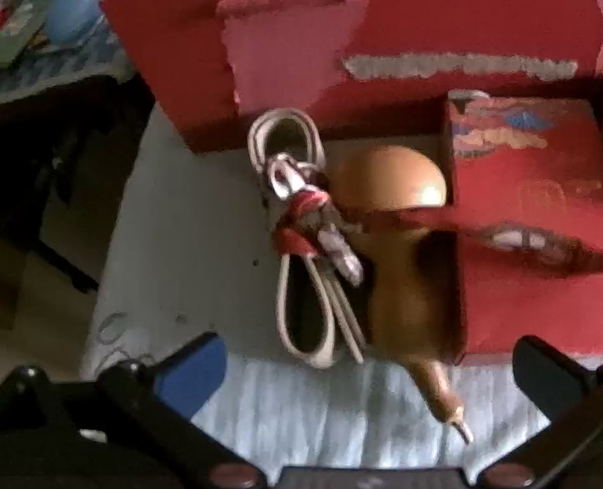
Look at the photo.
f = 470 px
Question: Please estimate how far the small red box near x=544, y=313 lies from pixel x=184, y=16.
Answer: 20.0 cm

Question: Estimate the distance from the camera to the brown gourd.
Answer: 20.5 cm

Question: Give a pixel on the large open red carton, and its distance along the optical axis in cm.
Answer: x=423, y=40, 19.4 cm

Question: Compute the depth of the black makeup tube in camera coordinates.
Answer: not in view

